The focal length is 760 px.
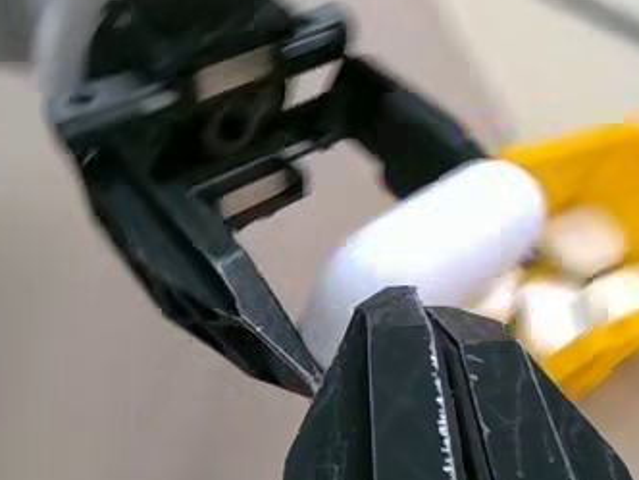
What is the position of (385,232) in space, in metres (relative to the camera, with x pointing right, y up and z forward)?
(0.013, 0.002, 0.149)

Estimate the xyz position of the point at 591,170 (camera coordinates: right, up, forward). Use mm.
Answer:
(152, 39, 419)

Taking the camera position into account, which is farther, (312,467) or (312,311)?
(312,311)

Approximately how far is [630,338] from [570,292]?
3.05 inches

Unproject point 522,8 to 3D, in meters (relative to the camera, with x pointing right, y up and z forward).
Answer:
(0.162, 0.184, 0.605)

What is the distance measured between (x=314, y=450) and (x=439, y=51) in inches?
19.92

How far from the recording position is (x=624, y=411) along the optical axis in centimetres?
38.6

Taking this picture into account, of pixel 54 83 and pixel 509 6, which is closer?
pixel 54 83

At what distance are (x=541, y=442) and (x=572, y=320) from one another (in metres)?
0.341

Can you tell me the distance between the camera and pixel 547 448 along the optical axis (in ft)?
0.208

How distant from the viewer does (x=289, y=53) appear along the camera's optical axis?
18.9 cm

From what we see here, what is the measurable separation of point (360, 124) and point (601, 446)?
5.94 inches

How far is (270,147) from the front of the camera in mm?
201

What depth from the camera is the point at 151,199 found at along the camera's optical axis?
0.553 feet

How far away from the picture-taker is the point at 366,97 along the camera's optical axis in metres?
0.203

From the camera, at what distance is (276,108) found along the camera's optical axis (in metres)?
0.199

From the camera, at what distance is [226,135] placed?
7.63 inches

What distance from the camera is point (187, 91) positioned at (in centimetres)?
17.5

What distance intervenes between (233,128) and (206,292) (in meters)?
0.054

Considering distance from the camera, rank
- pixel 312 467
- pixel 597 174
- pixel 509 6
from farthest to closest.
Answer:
pixel 509 6, pixel 597 174, pixel 312 467

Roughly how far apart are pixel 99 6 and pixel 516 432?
0.525ft

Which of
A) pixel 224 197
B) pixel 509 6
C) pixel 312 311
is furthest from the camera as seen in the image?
pixel 509 6

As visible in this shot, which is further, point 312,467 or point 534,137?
point 534,137
